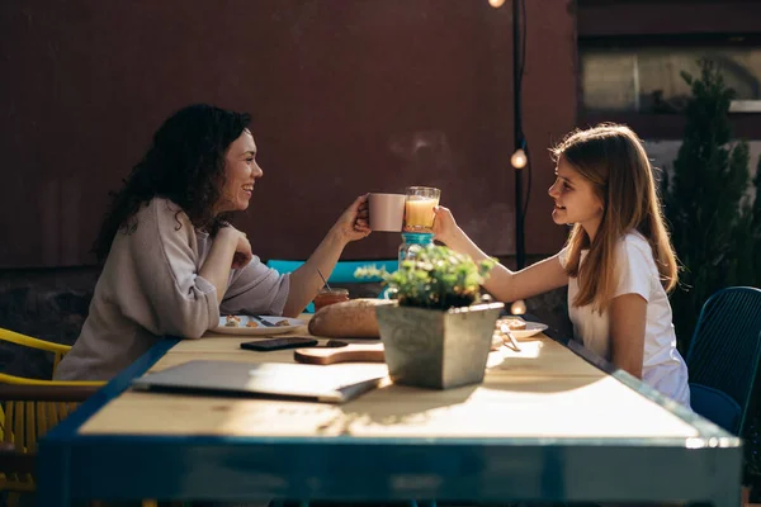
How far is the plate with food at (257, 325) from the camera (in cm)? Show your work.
Edge pixels: (217, 325), (304, 325)
Physical size ≈ 23.7 cm
Size in pixels = 304 - 217 = 87 px
Focal length ≈ 830 px
Depth = focal length * physical size / size in pixels = 830 * 23.7 / 87 = 226.1 cm
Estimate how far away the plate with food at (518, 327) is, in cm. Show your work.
Edge pixels: (498, 320), (542, 332)
Physical size ≈ 11.9 cm
Size in pixels = sqrt((542 - 498)^2 + (332 - 320)^2) = 46 px
Depth = focal length * physical size / size in pixels = 830 * 11.9 / 46 = 214.7 cm
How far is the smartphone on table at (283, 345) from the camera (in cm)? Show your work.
Edge pixels: (240, 348), (317, 339)
Physical size ≈ 17.9 cm
Size in pixels = sqrt((317 - 240)^2 + (348 - 339)^2) = 78 px
Depth = focal length * physical size / size in pixels = 830 * 17.9 / 78 = 190.5 cm
